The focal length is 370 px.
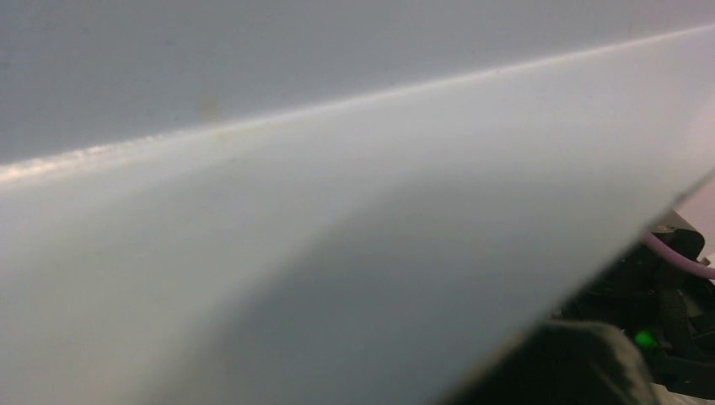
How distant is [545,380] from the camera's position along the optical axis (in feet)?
0.102

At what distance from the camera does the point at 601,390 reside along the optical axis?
0.031 metres

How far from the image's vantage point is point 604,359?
0.105 ft

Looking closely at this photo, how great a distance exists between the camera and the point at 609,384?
3.1cm

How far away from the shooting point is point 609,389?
0.101ft

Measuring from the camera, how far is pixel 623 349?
0.107 feet
